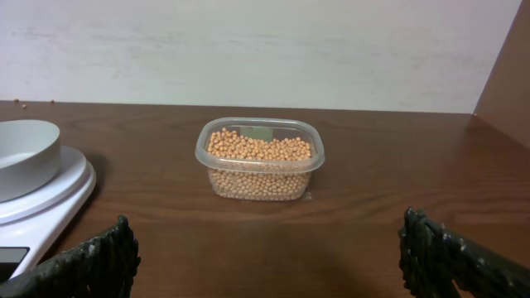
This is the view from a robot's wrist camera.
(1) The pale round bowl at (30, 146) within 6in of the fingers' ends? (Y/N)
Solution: N
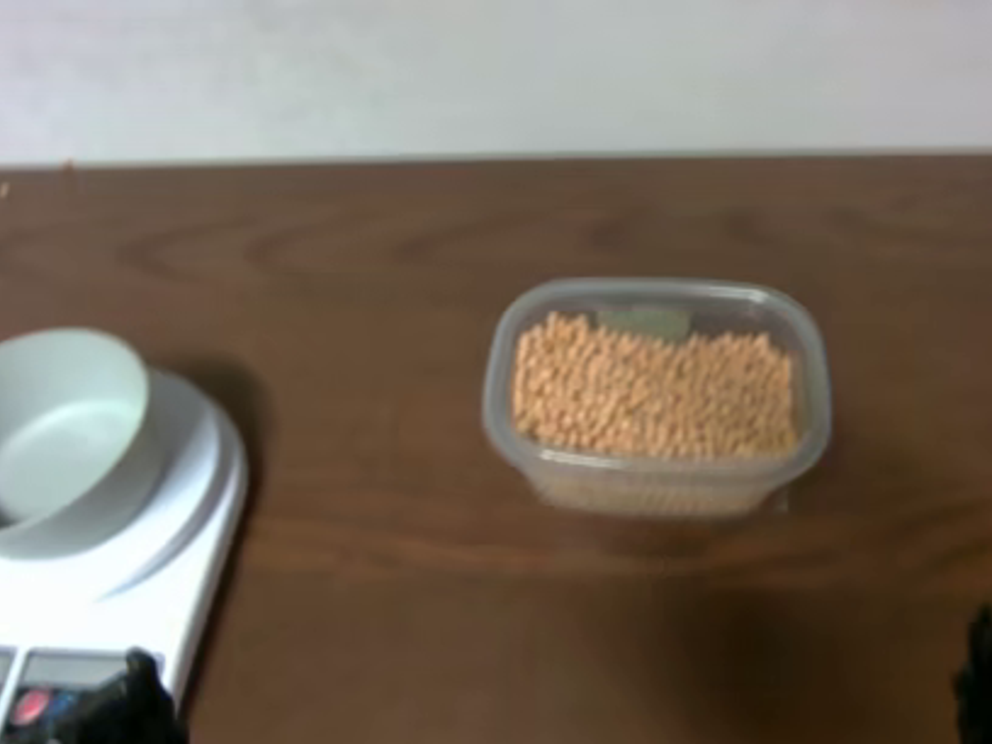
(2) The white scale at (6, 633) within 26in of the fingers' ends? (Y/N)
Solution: Y
